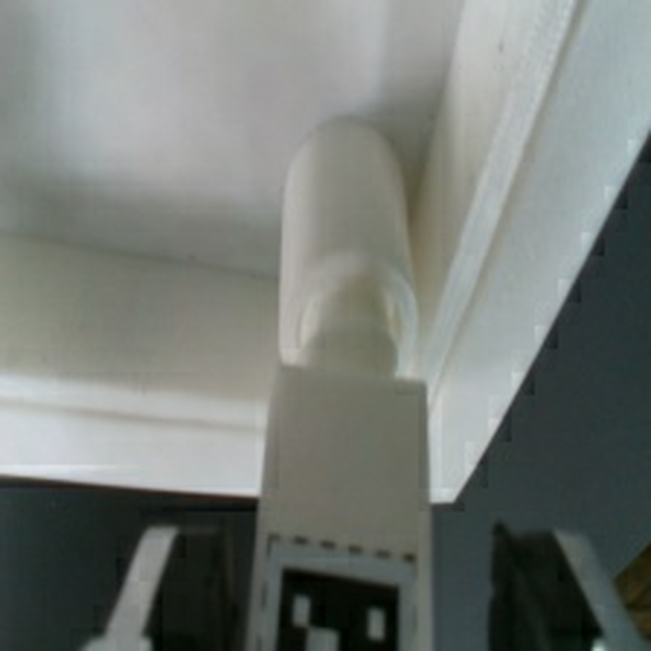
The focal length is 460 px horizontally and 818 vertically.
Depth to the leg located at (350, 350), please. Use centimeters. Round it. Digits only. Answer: 10
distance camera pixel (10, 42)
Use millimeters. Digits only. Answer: 101
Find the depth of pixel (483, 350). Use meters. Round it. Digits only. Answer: 0.11
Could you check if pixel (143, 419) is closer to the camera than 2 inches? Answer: No
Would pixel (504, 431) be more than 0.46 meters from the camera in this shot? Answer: No
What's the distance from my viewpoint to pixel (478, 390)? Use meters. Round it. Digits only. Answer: 0.12
